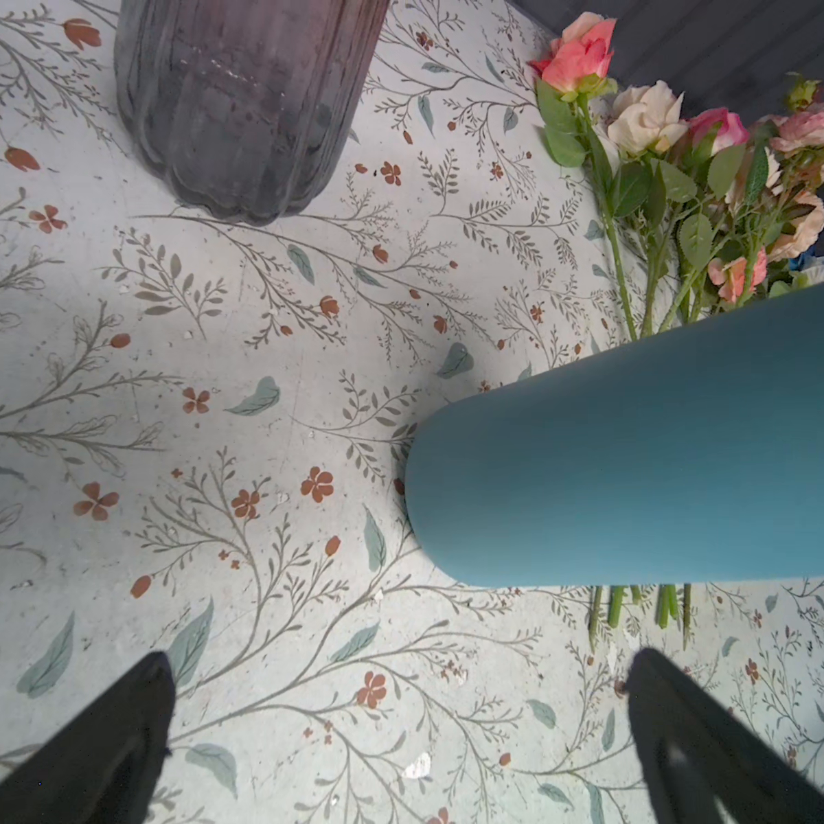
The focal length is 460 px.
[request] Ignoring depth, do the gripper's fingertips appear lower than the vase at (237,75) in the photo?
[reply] yes
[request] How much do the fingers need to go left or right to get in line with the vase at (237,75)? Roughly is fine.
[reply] left by 6 centimeters
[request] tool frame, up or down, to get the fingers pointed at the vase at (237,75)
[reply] up
